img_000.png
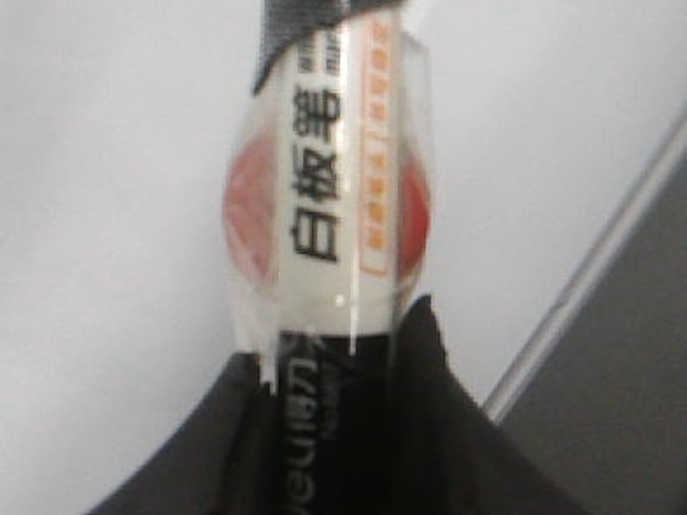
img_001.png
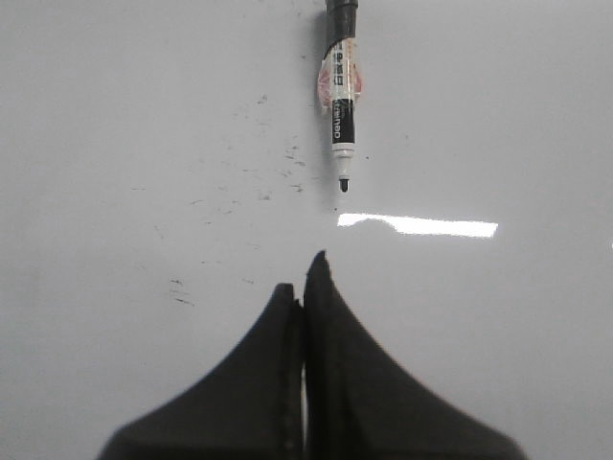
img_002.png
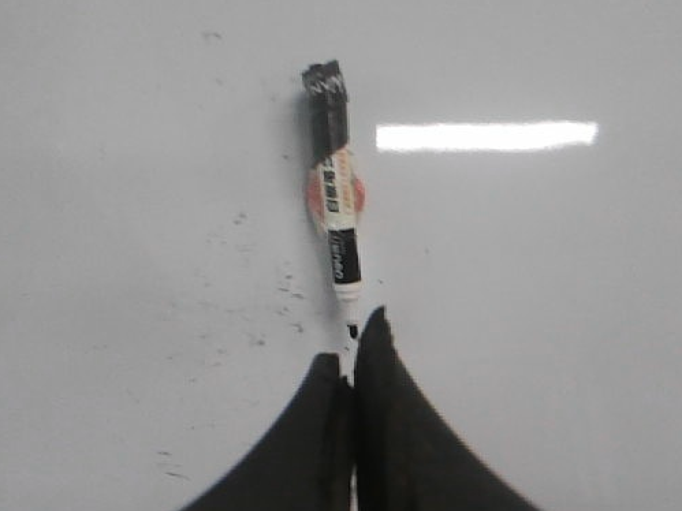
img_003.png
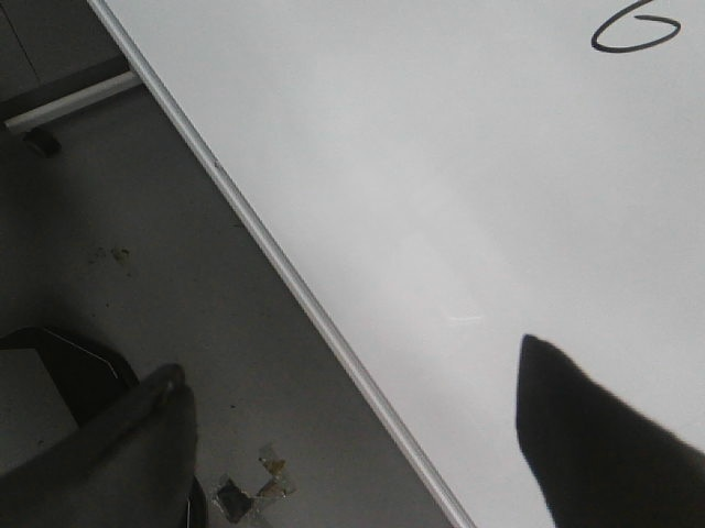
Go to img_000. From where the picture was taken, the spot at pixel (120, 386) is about 31cm away.
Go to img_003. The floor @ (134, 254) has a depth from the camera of 114cm.
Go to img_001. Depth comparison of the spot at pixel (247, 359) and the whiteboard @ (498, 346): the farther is the whiteboard @ (498, 346).
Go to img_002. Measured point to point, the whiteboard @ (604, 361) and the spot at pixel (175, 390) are 24cm apart.
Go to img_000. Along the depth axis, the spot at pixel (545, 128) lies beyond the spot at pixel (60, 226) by 8cm.
